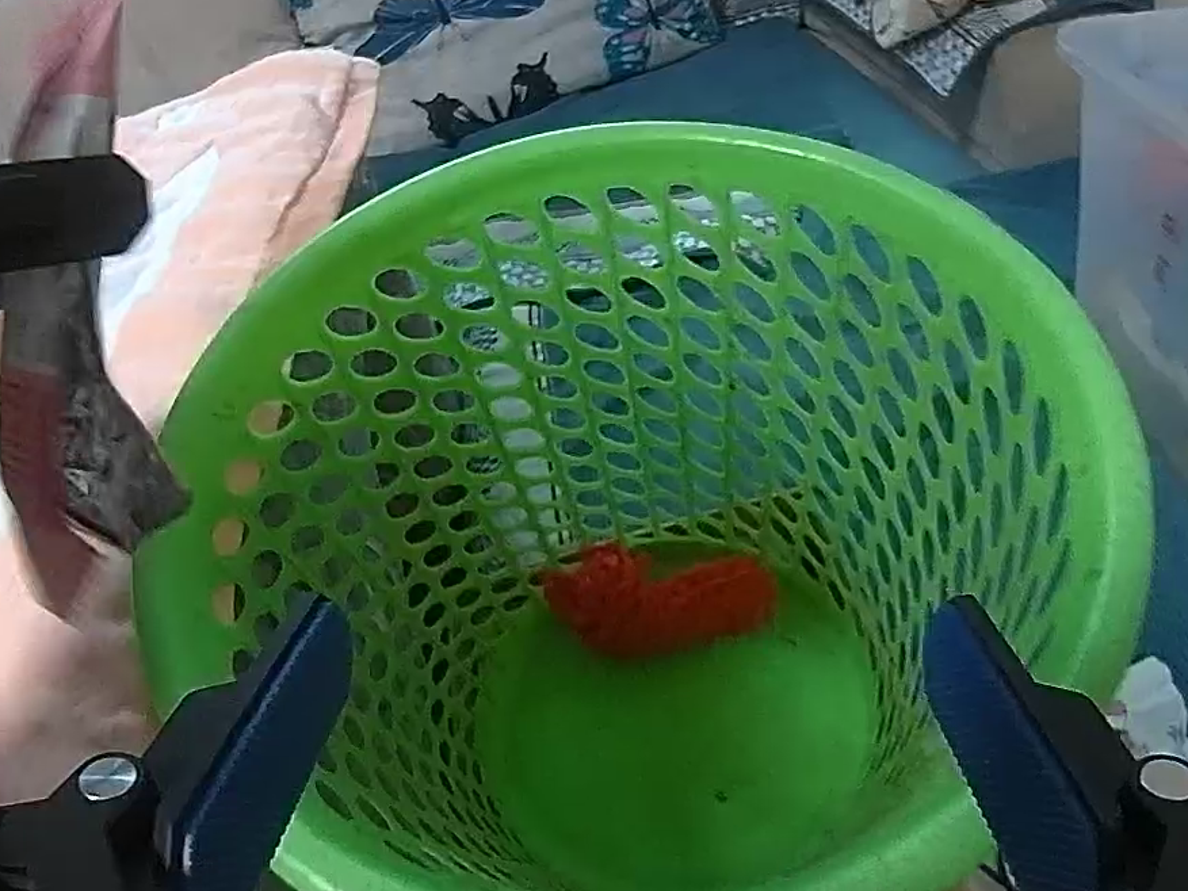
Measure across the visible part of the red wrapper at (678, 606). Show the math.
Physical span ≈ 11.7 cm
Endpoints: (542, 595), (774, 615)
Span in pixels = √((774 − 542)² + (615 − 595)²) = 233 px
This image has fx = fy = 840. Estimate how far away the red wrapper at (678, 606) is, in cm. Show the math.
Distance = focal length × physical span / span in pixels = 840 × 11.7 / 233 = 42.2 cm
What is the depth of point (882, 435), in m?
0.316
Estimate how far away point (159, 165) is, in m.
0.429
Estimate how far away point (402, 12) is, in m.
1.035
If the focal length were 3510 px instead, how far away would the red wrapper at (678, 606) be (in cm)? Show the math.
Distance = focal length × physical span / span in pixels = 3510 × 11.7 / 233 = 176.3 cm
